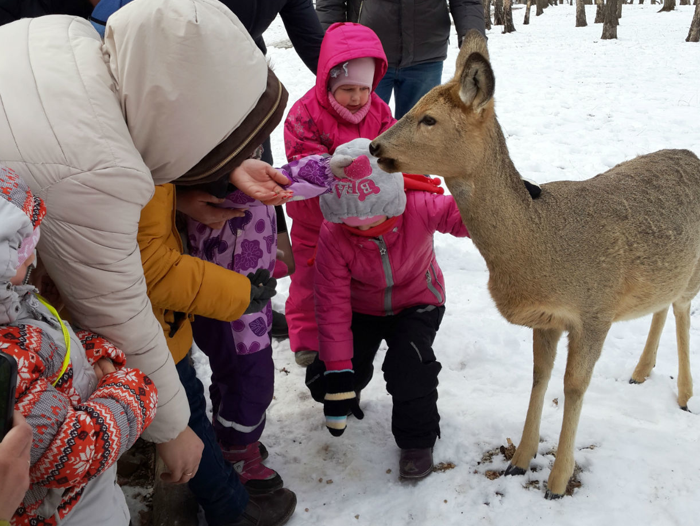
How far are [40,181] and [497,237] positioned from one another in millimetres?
1828

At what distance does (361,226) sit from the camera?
287cm

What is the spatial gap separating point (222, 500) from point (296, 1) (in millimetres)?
3009

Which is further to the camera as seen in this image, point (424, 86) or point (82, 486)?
point (424, 86)

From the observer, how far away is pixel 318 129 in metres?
3.62

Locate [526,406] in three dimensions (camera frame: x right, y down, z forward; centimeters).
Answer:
(103, 84, 341)

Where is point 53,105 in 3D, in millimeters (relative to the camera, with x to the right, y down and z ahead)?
(-764, -406, 1520)

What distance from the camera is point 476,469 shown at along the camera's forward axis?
2.98 m

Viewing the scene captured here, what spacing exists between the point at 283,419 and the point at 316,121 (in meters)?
1.81

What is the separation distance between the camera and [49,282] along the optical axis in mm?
1832

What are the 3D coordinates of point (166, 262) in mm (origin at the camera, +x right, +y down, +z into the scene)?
(-665, -2, 2125)

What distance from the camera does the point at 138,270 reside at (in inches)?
68.8

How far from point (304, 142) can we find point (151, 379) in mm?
2130

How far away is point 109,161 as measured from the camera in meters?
1.55

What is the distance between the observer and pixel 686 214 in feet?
9.98

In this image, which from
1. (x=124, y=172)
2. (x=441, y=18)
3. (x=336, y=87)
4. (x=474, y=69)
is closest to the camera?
(x=124, y=172)

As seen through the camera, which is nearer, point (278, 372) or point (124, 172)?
point (124, 172)

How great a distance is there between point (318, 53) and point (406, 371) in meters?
2.38

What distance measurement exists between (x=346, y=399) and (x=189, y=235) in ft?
3.57

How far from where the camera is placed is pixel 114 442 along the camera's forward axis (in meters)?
1.49

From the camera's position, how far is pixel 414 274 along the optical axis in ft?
10.1

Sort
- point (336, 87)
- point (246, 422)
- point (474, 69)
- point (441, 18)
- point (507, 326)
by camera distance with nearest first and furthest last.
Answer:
1. point (474, 69)
2. point (246, 422)
3. point (336, 87)
4. point (507, 326)
5. point (441, 18)

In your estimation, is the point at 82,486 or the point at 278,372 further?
the point at 278,372
